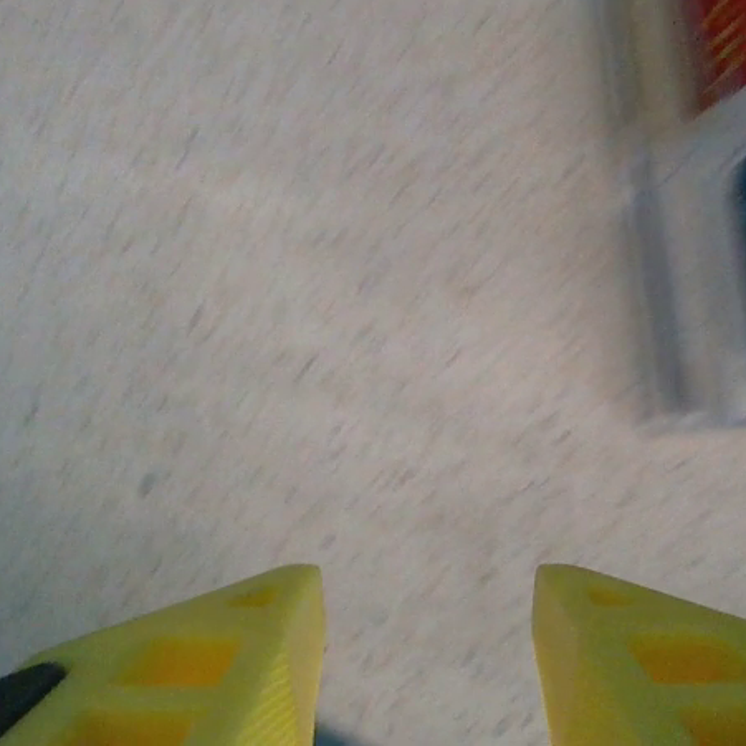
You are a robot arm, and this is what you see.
From the camera's view, is my hand to the right of the red card?
Answer:
No
I need the gripper to get away from the red card. In the image, should it go down or up?
Answer:
down
Looking at this image, if the gripper moves 39 cm forward, will the fingertips travel beyond the red card?
Answer:
Yes
